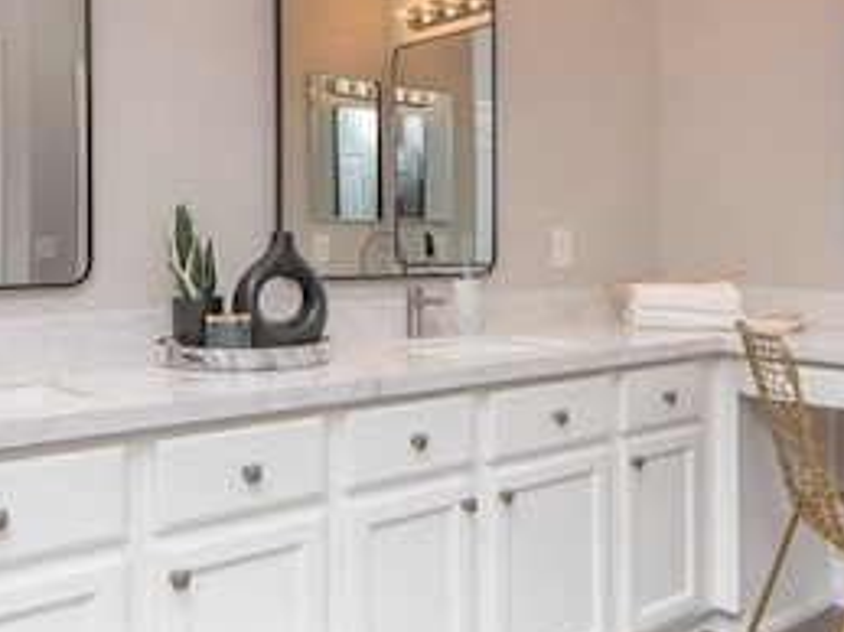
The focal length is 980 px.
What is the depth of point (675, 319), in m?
2.752
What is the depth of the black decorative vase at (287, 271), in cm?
208.0
